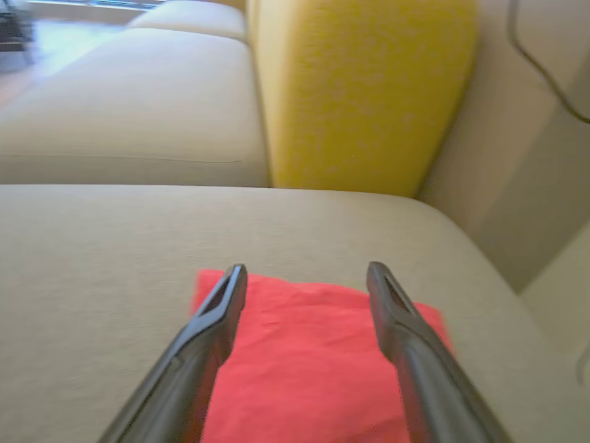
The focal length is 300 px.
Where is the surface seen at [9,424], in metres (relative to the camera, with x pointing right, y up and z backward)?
(-0.193, -0.136, -0.187)

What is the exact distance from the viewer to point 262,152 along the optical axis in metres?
0.647

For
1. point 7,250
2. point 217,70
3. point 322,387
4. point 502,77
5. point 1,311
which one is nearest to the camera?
point 322,387

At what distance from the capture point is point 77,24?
2747mm

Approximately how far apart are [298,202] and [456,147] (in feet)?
1.031

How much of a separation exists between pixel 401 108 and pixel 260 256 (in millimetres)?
358

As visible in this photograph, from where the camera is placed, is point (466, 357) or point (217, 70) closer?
point (466, 357)

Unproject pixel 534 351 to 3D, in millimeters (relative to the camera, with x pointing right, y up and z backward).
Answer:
(242, -130, -286)

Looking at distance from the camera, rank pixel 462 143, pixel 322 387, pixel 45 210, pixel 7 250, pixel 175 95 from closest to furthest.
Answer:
pixel 322 387 < pixel 7 250 < pixel 45 210 < pixel 462 143 < pixel 175 95

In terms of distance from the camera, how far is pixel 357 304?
0.793 ft

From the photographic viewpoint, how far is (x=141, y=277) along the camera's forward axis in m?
0.289

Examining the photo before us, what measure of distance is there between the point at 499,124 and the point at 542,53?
0.324 feet

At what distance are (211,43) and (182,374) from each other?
136.3 cm

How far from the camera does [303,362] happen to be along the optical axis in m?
0.202

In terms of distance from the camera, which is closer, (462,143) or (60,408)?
(60,408)

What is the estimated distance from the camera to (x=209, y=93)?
78.4 centimetres

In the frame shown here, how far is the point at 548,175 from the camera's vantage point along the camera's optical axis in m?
0.440

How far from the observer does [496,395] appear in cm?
24.2

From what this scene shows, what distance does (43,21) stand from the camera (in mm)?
2717

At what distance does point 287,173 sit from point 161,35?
96.9cm

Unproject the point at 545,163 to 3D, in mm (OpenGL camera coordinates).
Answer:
(357, 83, -425)

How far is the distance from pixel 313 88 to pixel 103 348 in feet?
1.445
